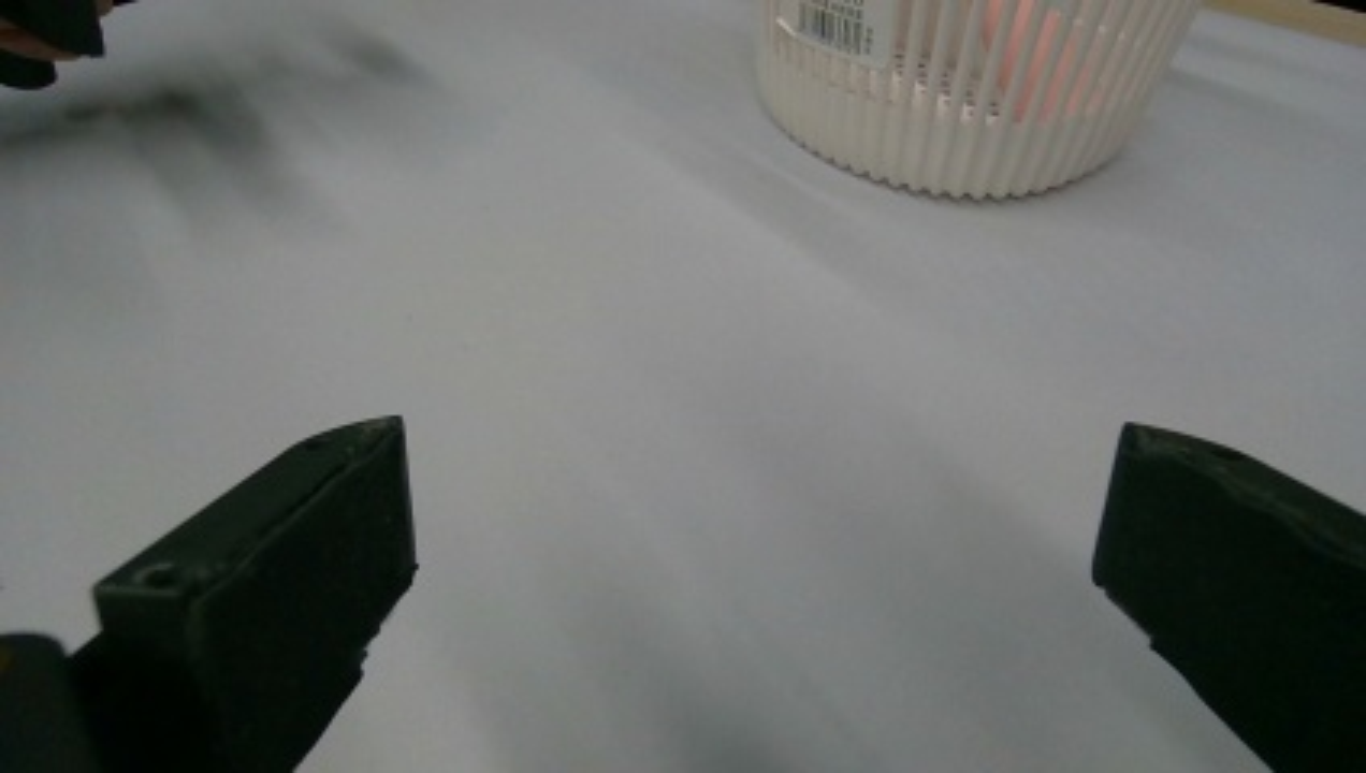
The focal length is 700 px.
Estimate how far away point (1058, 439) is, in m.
0.18
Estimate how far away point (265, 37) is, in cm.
39.0
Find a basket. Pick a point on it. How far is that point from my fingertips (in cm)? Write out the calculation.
Where the fingertips would meet: pixel (737, 427), depth: about 11.2 cm
Basket: pixel (981, 98), depth: about 21.3 cm
Forward = object depth - fingertip depth = 21.3 - 11.2 = 10.1 cm
Right of the fingertips: about 8.3 cm
Down from the fingertips: about -9.5 cm
Straight-line distance = sqrt(forward^2 + right^2 + down^2) = sqrt(10.1^2 + 8.3^2 + (-9.5)^2) = 16.2 cm
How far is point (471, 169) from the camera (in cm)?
28.4
